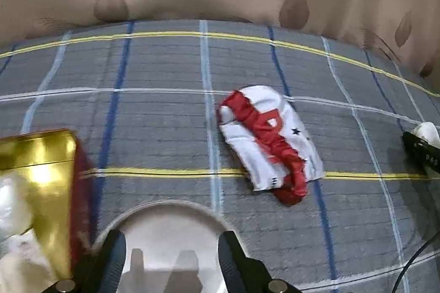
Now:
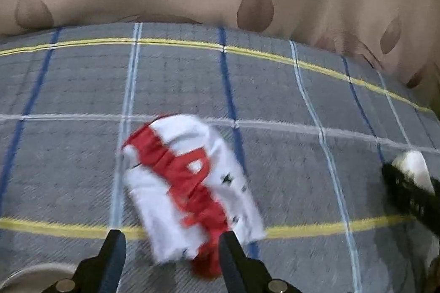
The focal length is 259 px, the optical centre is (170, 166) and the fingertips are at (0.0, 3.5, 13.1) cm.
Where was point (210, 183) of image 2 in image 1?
[285, 134]
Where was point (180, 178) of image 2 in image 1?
[264, 130]
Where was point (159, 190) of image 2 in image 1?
[249, 139]
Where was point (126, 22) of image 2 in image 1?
[190, 19]
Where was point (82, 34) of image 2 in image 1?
[155, 27]
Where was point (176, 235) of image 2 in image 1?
[267, 169]
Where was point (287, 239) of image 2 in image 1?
[339, 181]
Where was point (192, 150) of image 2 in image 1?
[270, 110]
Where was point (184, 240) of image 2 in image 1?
[273, 172]
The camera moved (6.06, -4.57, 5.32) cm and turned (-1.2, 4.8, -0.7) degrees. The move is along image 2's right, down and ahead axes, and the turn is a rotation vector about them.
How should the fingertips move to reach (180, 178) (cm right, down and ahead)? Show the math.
Same point in image 1: (264, 130)
Lens distortion: too large to triangulate
Depth ≈ 17.9 cm
Right of the camera = (x - centre x) × depth / focal length = (180 - 170) × 17.9 / 259 = 0.7 cm
Down from the camera = (y - centre y) × depth / focal length = (178 - 166) × 17.9 / 259 = 0.8 cm
From the fingertips = (right, down, depth) - fingertips = (0.7, 0.8, 17.9) - (0.0, 3.5, 13.1) = (0.7, -2.7, 4.8) cm
Between the fingers? no
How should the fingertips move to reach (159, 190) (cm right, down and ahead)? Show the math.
Same point in image 1: (249, 139)
Lens distortion: small
Without the rotation = (249, 139) rotated by (1.2, -4.8, 0.7) degrees = (226, 135)
Parallax in x = 226 - 159 = 67 px
Pixels from centre = 226 - 170 = 56 px
Depth = (focal length × move right - pixels from centre × move ahead) / parallax = (259 × 6.06 - 56 × 5.32) / 67 = (1569.54 - 297.92) / 67 = 1271.62 / 67 = 19.0 cm
Right of the camera = (x - centre x) × depth / focal length = (159 - 170) × 19.0 / 259 = -0.8 cm
Down from the camera = (y - centre y) × depth / focal length = (190 - 166) × 19.0 / 259 = 1.8 cm
From the fingertips = (right, down, depth) - fingertips = (-0.8, 1.8, 19.0) - (0.0, 3.5, 13.1) = (-0.8, -1.7, 5.9) cm
Between the fingers? no
